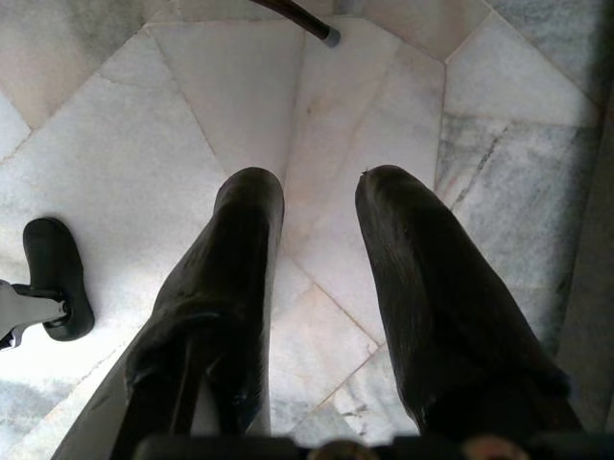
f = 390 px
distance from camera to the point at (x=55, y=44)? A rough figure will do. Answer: 0.58 m
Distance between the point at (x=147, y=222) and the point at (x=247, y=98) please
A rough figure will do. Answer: 0.26 m
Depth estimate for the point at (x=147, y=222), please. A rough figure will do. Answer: 0.61 m
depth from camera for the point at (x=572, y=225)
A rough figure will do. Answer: 0.68 m
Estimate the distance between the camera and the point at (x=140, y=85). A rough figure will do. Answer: 0.59 m
